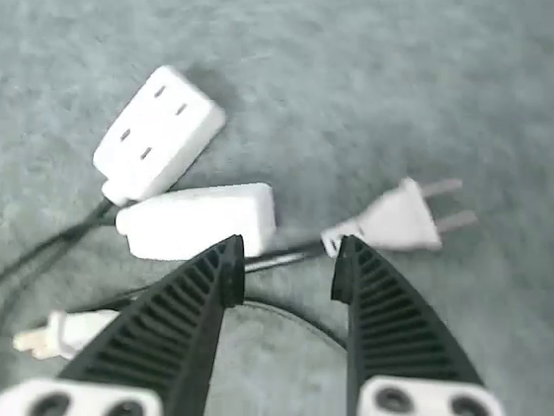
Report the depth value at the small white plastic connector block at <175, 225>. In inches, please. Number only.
6.6
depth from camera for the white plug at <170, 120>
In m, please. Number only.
0.177
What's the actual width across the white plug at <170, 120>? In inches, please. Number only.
1.3
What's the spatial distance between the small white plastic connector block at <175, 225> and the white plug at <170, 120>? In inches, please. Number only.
1.7
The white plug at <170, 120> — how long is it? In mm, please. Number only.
58
